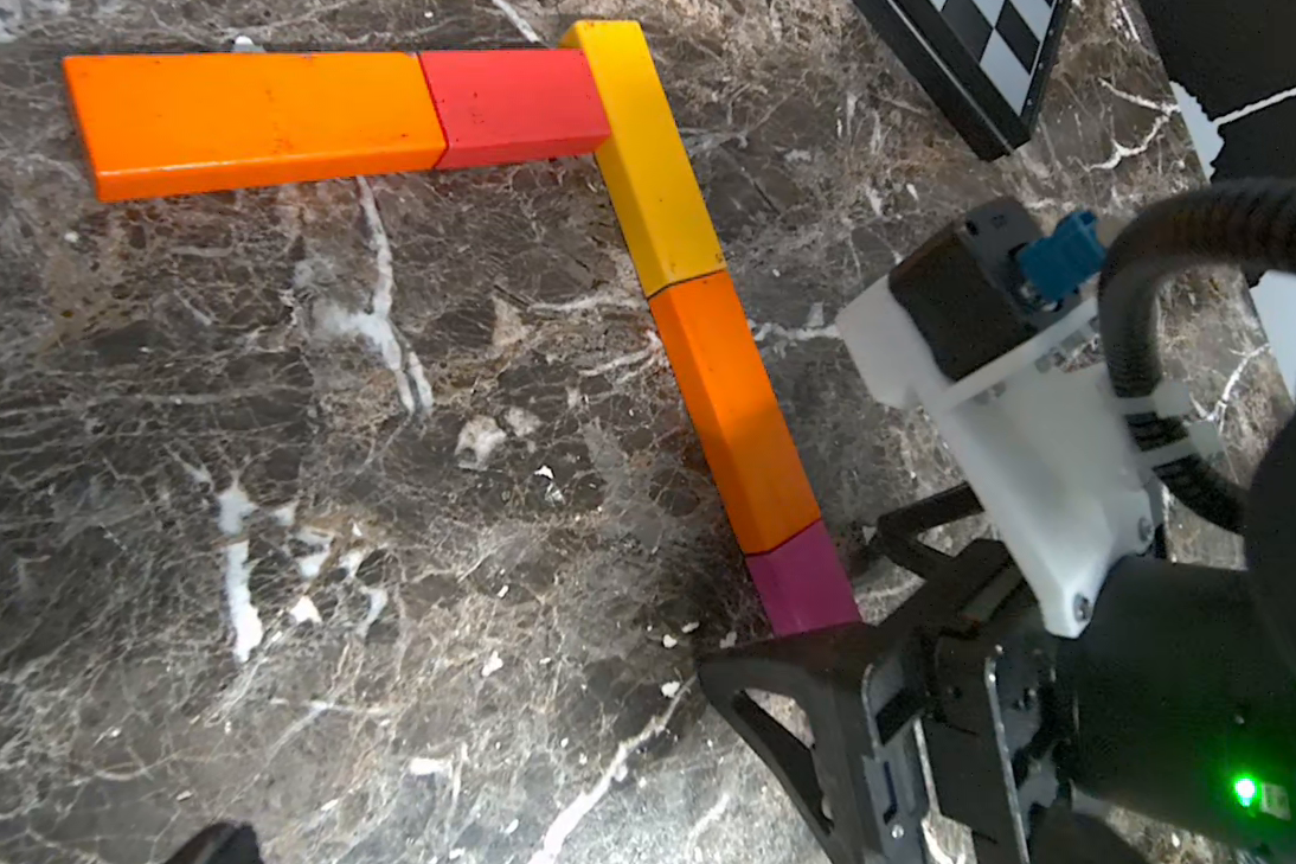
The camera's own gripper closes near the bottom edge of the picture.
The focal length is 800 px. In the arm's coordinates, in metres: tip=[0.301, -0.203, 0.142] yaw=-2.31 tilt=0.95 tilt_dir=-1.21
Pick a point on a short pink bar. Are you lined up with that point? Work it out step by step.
Short pink bar: pixel (801, 583)
Where the gripper would land, going straight down: (362, 774)
Offset right in the picture ≈ 0.136 m
Offset up in the picture ≈ 0.051 m
Picture right, in the arm's axes = (cos(yaw), sin(yaw)) = (cos(-2.31), sin(-2.31)) = (-0.674, -0.739)
Picture up, in the arm's axes = (-sin(yaw), cos(yaw)) = (0.739, -0.674)
Move = offset right * picture right + offset up * picture up = 0.136 * (-0.674, -0.739) + 0.051 * (0.739, -0.674) = (-0.054, -0.135) m
New position = tip + move = (0.301, -0.203) + (-0.054, -0.135) = (0.247, -0.338) m
Distance to move = sqrt((-0.054)^2 + (-0.135)^2) = 0.145 m
Lined up (within 0.02 m)? 0.145 >= 0.02, so no
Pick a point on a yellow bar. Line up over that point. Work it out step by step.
Yellow bar: pixel (649, 159)
Where the gripper would land, going straight down: (362, 774)
Offset right in the picture ≈ 0.072 m
Offset up in the picture ≈ 0.182 m
Picture right, in the arm's axes = (cos(yaw), sin(yaw)) = (cos(-2.31), sin(-2.31)) = (-0.674, -0.739)
Picture up, in the arm's axes = (-sin(yaw), cos(yaw)) = (0.739, -0.674)
Move = offset right * picture right + offset up * picture up = 0.072 * (-0.674, -0.739) + 0.182 * (0.739, -0.674) = (0.086, -0.176) m
New position = tip + move = (0.301, -0.203) + (0.086, -0.176) = (0.387, -0.379) m
Distance to move = sqrt(0.086^2 + (-0.176)^2) = 0.196 m
Already lined up (within 0.02 m)? 0.196 >= 0.02, so no
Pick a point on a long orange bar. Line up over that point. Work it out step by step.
Long orange bar: pixel (257, 121)
Where the gripper would land, going straight down: (362, 774)
Offset right in the picture ≈ -0.048 m
Offset up in the picture ≈ 0.149 m
Picture right, in the arm's axes = (cos(yaw), sin(yaw)) = (cos(-2.31), sin(-2.31)) = (-0.674, -0.739)
Picture up, in the arm's axes = (-sin(yaw), cos(yaw)) = (0.739, -0.674)
Move = offset right * picture right + offset up * picture up = -0.048 * (-0.674, -0.739) + 0.149 * (0.739, -0.674) = (0.142, -0.065) m
New position = tip + move = (0.301, -0.203) + (0.142, -0.065) = (0.443, -0.268) m
Distance to move = sqrt(0.142^2 + (-0.065)^2) = 0.156 m
Already lined up (within 0.02 m)? 0.156 >= 0.02, so no
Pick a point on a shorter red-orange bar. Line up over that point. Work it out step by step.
Shorter red-orange bar: pixel (513, 104)
Where the gripper would land, going straight down: (362, 774)
Offset right in the picture ≈ 0.021 m
Offset up in the picture ≈ 0.182 m
Picture right, in the arm's axes = (cos(yaw), sin(yaw)) = (cos(-2.31), sin(-2.31)) = (-0.674, -0.739)
Picture up, in the arm's axes = (-sin(yaw), cos(yaw)) = (0.739, -0.674)
Move = offset right * picture right + offset up * picture up = 0.021 * (-0.674, -0.739) + 0.182 * (0.739, -0.674) = (0.120, -0.138) m
New position = tip + move = (0.301, -0.203) + (0.120, -0.138) = (0.421, -0.341) m
Distance to move = sqrt(0.120^2 + (-0.138)^2) = 0.183 m
Already lined up (within 0.02 m)? 0.183 >= 0.02, so no
